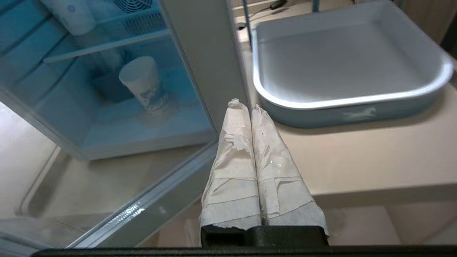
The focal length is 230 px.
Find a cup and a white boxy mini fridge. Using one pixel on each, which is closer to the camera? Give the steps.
Cup: pixel (138, 74), depth ≈ 43.6 cm
White boxy mini fridge: pixel (73, 39), depth ≈ 48.1 cm
Comparison: 43.6 < 48.1
Answer: cup
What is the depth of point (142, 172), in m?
0.461
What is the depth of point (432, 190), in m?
0.344
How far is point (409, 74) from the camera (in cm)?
46.7
